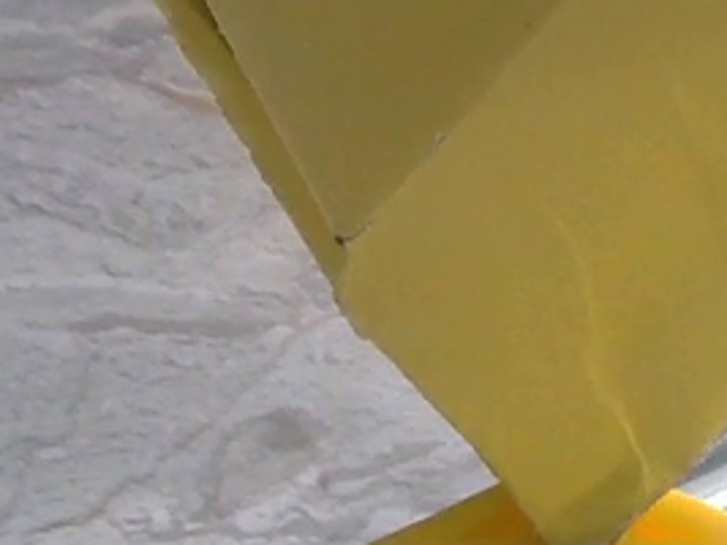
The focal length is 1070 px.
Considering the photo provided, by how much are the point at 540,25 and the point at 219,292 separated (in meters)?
0.19

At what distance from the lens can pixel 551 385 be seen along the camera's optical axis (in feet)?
0.26

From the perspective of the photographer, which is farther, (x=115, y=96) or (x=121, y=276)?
(x=121, y=276)

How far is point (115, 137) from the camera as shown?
224 mm

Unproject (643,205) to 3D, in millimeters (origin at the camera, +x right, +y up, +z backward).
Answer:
(20, 5, -76)

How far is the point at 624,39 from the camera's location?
2.99 inches

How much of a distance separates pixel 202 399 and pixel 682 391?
0.687 ft

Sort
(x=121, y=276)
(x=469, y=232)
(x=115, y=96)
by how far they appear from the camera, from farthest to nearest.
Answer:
(x=121, y=276) → (x=115, y=96) → (x=469, y=232)

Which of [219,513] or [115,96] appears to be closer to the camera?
[115,96]

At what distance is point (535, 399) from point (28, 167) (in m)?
0.16

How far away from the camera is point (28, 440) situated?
10.37 inches

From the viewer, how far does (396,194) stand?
0.08 m

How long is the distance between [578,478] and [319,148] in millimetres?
34

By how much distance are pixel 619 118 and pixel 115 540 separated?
0.24m

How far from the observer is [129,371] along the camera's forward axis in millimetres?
263

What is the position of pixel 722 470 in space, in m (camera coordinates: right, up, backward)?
(0.137, -0.076, -0.405)

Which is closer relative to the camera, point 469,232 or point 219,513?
point 469,232

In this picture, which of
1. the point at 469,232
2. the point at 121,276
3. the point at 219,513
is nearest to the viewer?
the point at 469,232

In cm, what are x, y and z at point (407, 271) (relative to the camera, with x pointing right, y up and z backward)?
(0.3, 0.0, -8.1)

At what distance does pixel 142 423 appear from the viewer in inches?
10.77

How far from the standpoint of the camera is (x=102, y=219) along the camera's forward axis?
235mm

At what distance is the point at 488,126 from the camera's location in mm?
79
